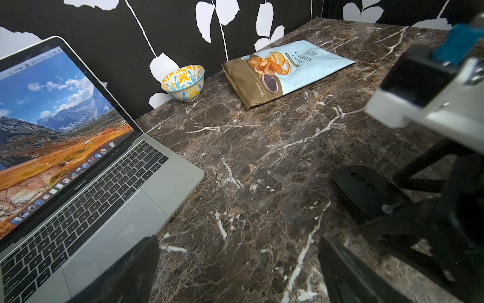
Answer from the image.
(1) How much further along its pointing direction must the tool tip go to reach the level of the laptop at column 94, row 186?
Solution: About 20.4 cm along the axis.
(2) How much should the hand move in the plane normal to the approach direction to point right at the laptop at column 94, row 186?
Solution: It's 28.2 cm to the left and 12.8 cm down in the gripper's frame.
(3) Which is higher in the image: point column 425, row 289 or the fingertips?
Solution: In the image, the fingertips appear higher than point column 425, row 289.
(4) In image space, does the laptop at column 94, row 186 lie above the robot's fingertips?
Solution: Yes.
